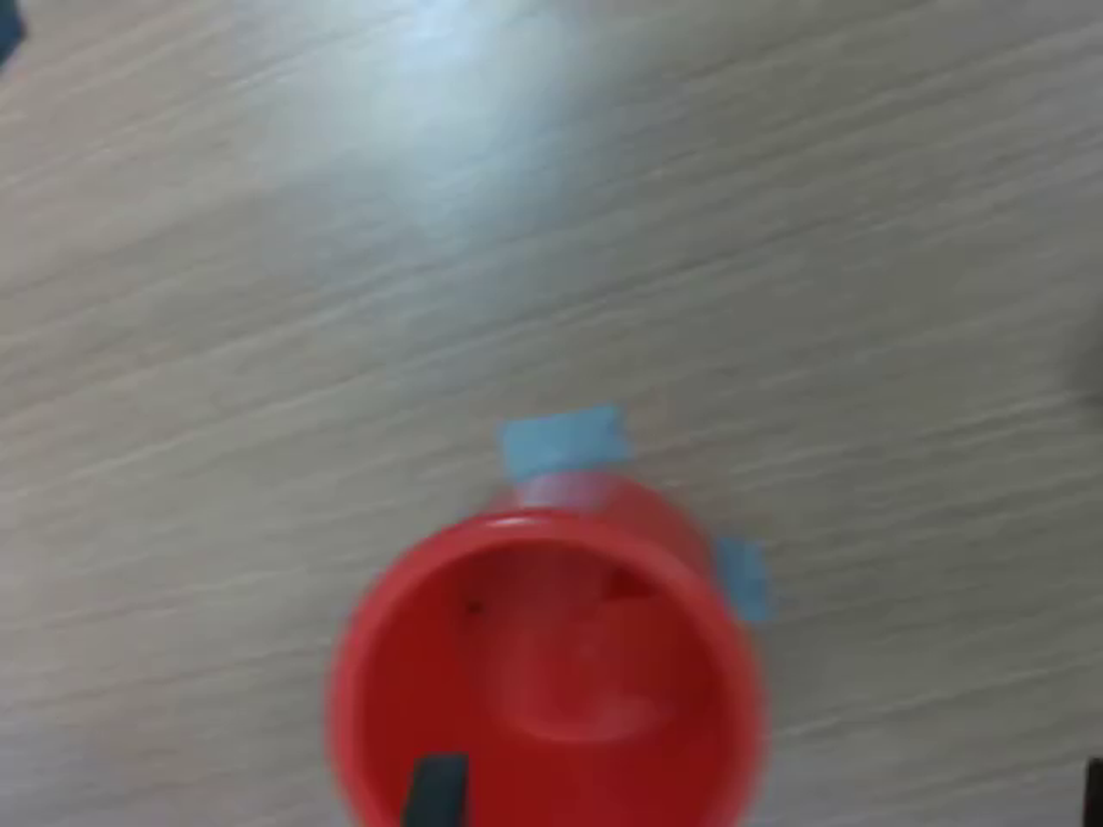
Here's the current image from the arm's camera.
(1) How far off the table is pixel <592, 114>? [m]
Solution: Measured up from the table, pixel <592, 114> is at 0.000 meters.
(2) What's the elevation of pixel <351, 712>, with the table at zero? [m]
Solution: Relative to the table, the height of pixel <351, 712> is 0.076 meters.
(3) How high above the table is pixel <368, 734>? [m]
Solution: Pixel <368, 734> is 0.074 meters above the table.
